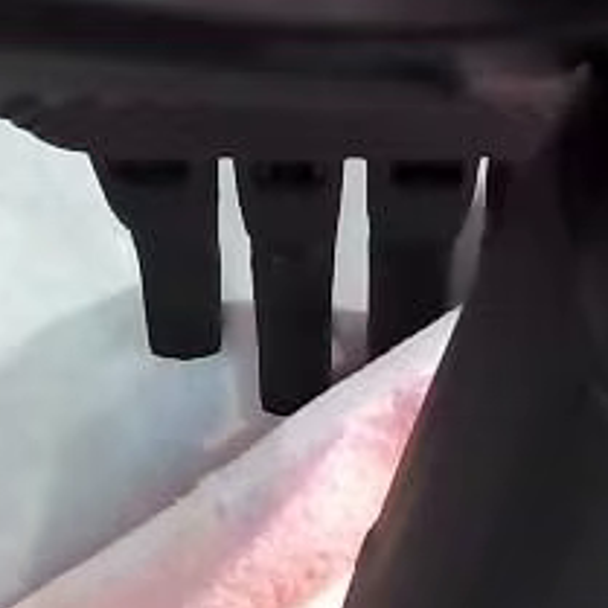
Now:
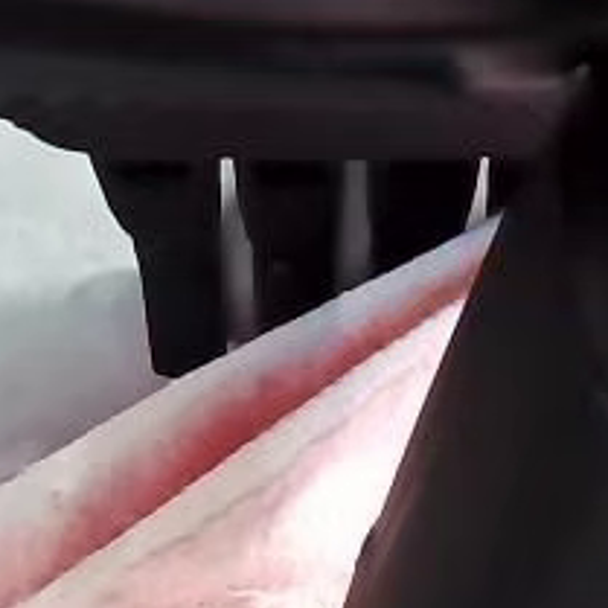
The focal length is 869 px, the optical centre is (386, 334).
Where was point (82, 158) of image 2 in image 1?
on the gripper
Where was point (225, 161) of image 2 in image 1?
on the gripper
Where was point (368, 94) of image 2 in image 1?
on the gripper
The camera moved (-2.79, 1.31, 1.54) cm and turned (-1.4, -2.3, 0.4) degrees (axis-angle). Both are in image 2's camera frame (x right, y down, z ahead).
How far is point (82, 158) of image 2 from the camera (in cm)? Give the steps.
Same point in image 1: it moves with the camera, so can't triangulate
Depth by eye ≈ 5.6 cm
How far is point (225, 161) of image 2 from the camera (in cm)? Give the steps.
Same point in image 1: it moves with the camera, so can't triangulate
Depth by eye ≈ 6.3 cm
